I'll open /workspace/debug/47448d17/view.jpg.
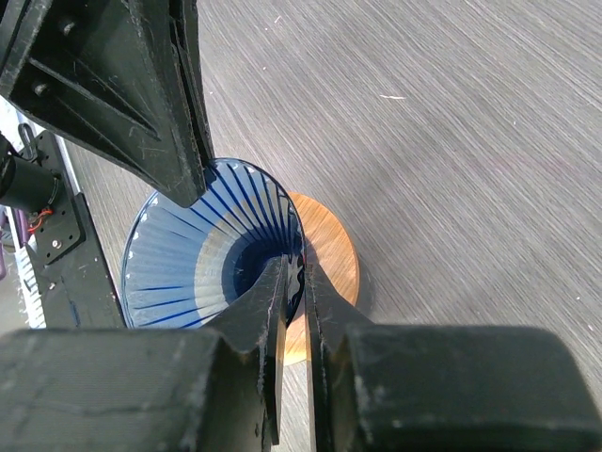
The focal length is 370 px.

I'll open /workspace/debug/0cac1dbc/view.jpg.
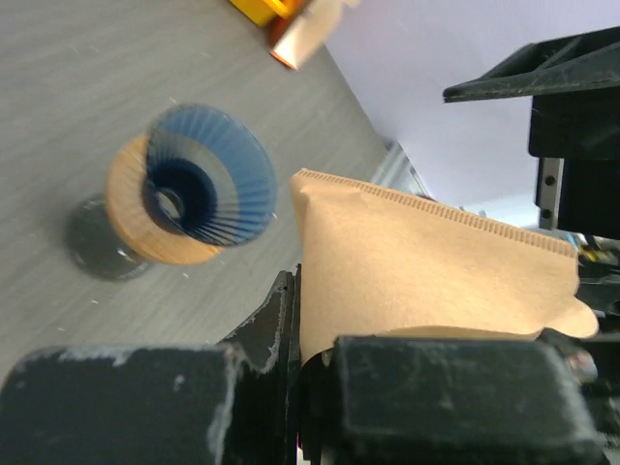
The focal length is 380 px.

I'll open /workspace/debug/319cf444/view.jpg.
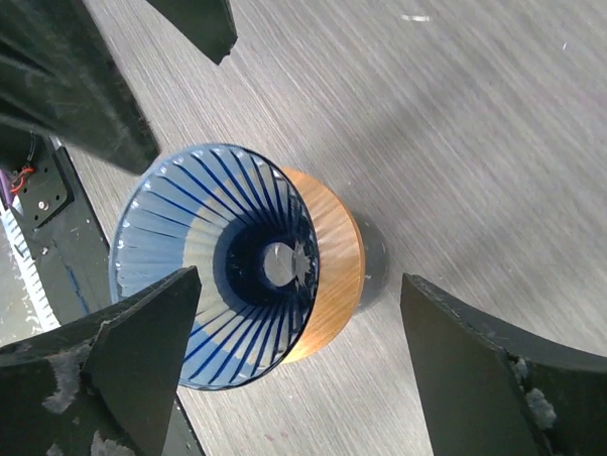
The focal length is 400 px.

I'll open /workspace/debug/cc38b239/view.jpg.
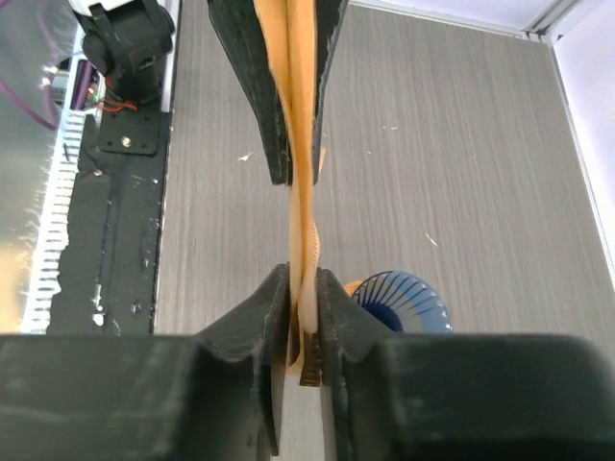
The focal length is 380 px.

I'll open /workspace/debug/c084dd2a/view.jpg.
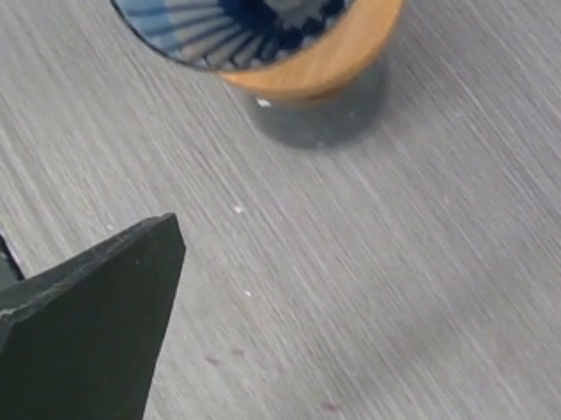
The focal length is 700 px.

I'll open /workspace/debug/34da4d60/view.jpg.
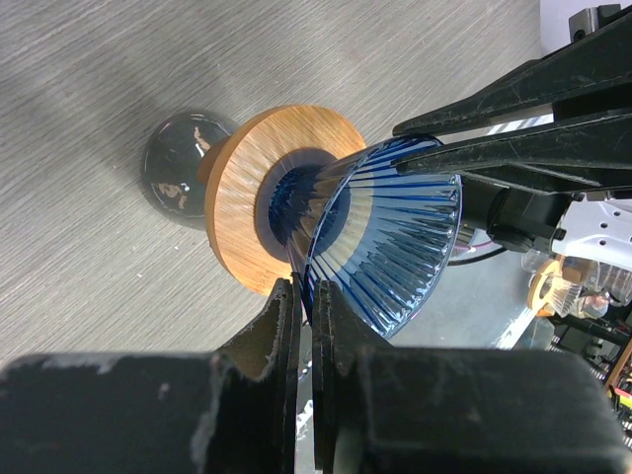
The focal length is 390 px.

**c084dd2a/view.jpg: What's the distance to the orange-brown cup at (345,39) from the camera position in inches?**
10.8 inches

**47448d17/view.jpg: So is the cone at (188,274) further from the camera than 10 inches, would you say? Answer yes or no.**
no

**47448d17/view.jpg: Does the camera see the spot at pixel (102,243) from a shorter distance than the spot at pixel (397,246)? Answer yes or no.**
no

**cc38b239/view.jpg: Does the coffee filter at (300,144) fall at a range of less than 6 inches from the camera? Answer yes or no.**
yes

